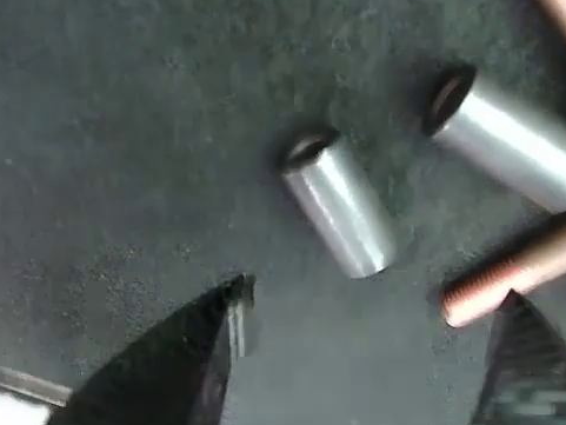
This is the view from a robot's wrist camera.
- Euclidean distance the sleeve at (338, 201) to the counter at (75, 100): 7 centimeters.
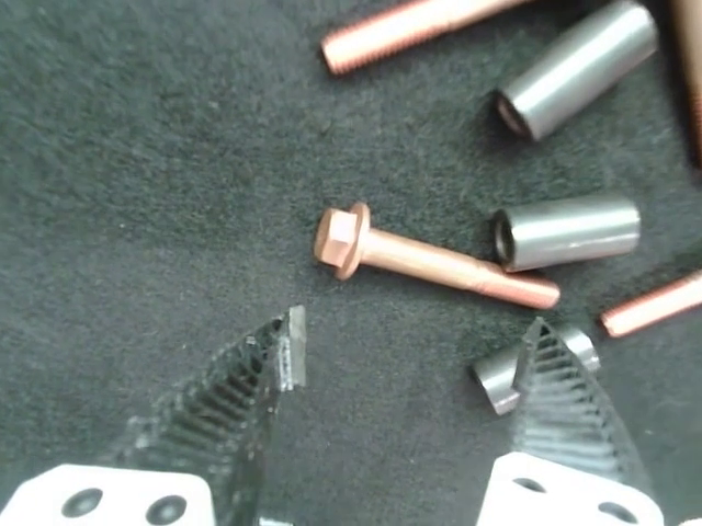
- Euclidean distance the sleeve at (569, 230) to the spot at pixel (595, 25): 5 centimeters.
